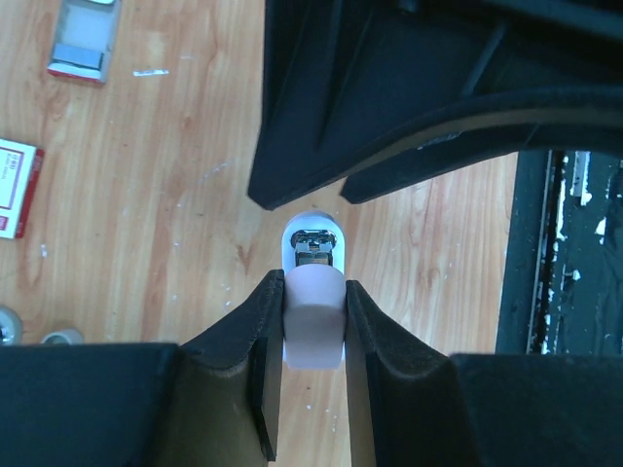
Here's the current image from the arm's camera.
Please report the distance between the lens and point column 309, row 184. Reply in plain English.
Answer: The range from the camera to point column 309, row 184 is 118 millimetres.
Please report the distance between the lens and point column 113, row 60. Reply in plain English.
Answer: The range from the camera to point column 113, row 60 is 288 millimetres.
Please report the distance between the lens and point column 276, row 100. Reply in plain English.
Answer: The range from the camera to point column 276, row 100 is 119 millimetres.
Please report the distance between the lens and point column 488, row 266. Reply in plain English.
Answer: The range from the camera to point column 488, row 266 is 298 millimetres.
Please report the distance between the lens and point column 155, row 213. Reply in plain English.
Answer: The range from the camera to point column 155, row 213 is 287 millimetres.
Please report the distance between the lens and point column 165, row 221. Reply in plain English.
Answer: The range from the camera to point column 165, row 221 is 287 millimetres.
